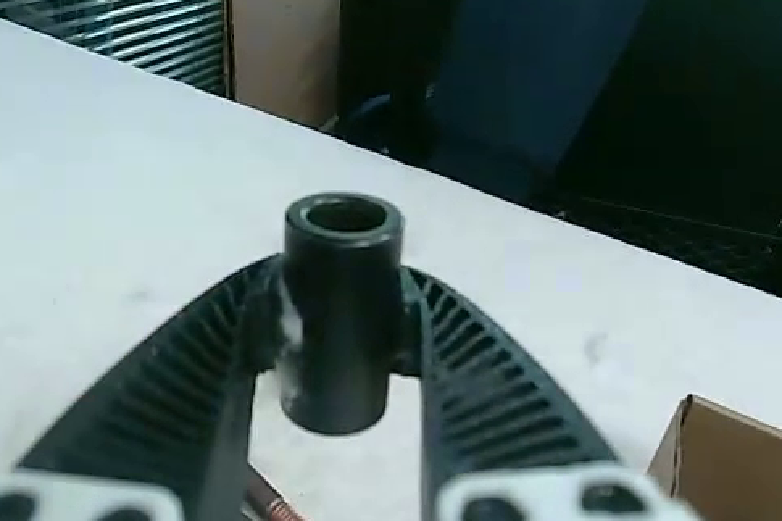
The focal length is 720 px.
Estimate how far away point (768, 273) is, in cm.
81.7
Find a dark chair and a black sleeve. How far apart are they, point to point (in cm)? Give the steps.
Dark chair: pixel (542, 18), depth ~ 57.9 cm
Black sleeve: pixel (342, 316), depth ~ 12.1 cm
Difference across the image ~ 20.3 cm
Depth difference = 57.9 - 12.1 = 45.8 cm
Distance = sqrt(difference across the image**2 + depth difference**2) = sqrt(20.3**2 + 45.8**2) = 50.1 cm
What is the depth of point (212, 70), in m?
1.704
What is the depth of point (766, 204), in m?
0.767
